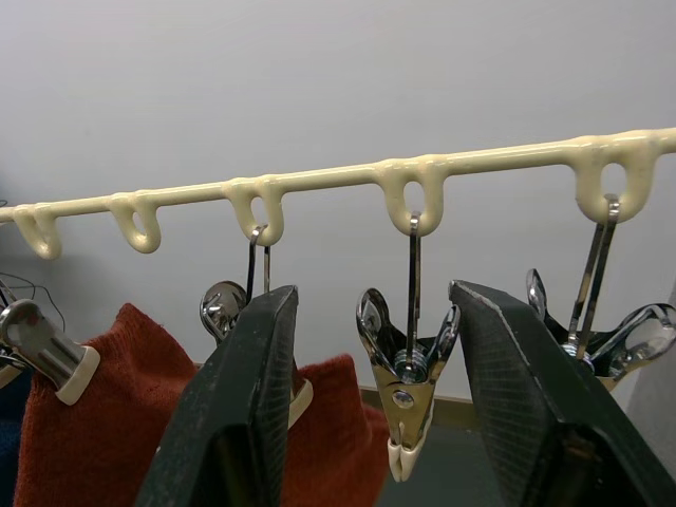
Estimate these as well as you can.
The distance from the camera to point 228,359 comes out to 0.07 m.
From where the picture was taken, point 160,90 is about 0.78 m away.
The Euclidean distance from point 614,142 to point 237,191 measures 0.12 m.
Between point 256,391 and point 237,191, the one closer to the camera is point 256,391.
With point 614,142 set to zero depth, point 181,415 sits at -0.05 m.
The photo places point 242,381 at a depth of 0.07 m.
